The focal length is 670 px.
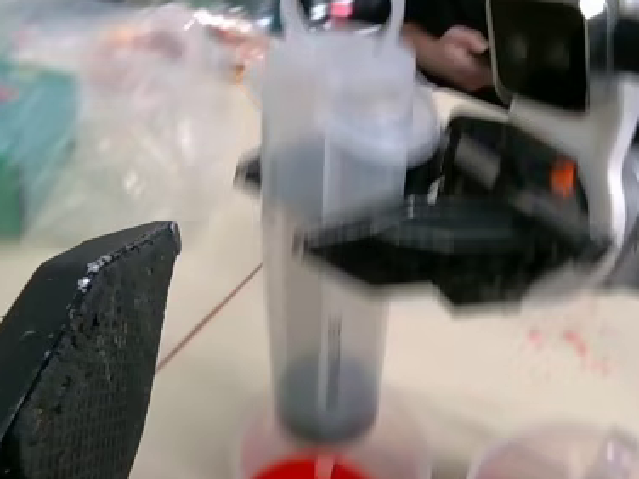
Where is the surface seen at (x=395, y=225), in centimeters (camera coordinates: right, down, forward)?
(1.8, -0.4, 16.5)

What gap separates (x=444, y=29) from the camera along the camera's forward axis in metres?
1.064

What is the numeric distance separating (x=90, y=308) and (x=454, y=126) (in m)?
0.164

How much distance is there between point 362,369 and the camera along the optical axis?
218mm

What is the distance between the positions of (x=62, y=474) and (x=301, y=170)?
0.110 m

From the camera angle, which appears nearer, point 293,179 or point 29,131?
point 293,179

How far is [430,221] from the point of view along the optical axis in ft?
0.555

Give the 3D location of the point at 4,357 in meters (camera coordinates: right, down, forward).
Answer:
(-0.030, 0.011, 0.066)

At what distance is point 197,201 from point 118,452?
43.5 cm

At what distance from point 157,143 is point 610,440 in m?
0.377

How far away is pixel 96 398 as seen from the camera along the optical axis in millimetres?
74

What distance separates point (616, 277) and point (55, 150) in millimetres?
362

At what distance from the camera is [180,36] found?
51.6 cm

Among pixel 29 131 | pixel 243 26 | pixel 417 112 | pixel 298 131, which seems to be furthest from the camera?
pixel 243 26

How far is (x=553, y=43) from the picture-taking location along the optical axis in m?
0.199

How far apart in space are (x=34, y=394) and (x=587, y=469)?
25.2cm

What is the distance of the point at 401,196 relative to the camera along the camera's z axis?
0.180 meters

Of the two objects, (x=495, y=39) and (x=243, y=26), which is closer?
(x=495, y=39)

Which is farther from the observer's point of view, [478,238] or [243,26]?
[243,26]

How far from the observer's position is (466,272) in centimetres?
17.9

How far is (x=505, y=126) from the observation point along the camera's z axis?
0.714 ft

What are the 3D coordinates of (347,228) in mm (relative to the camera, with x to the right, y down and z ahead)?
(7, -3, 162)

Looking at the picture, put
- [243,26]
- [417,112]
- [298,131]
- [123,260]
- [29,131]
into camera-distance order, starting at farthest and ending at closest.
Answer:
[243,26]
[29,131]
[417,112]
[298,131]
[123,260]
